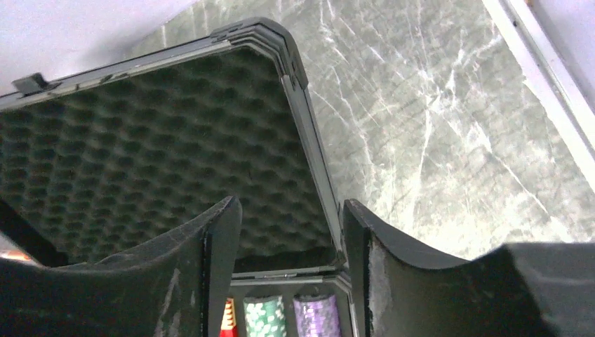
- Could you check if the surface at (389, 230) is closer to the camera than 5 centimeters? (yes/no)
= No.
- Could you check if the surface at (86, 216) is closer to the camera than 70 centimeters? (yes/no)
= Yes.
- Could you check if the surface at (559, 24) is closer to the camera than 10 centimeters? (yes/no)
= No.
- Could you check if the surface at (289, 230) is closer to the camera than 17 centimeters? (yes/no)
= No.
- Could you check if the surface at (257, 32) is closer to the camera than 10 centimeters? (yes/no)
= No.
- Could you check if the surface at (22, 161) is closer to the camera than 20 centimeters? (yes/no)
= No.
